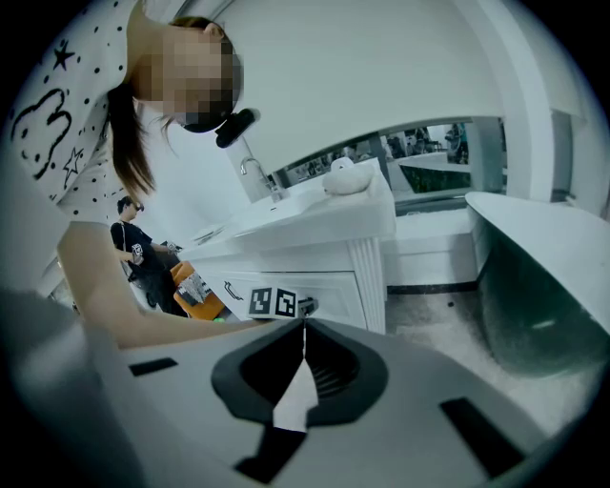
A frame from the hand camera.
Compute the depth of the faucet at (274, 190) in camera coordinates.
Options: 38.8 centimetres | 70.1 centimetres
70.1 centimetres
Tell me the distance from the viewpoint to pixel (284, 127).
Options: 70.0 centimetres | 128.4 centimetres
70.0 centimetres
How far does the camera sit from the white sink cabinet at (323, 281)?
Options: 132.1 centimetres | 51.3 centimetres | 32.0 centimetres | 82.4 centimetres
32.0 centimetres
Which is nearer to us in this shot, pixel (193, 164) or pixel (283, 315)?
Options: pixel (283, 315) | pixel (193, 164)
pixel (283, 315)
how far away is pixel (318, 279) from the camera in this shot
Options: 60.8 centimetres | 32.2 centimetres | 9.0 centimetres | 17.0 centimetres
32.2 centimetres
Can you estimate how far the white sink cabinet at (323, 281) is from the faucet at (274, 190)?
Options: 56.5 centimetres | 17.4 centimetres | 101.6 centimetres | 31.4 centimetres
56.5 centimetres
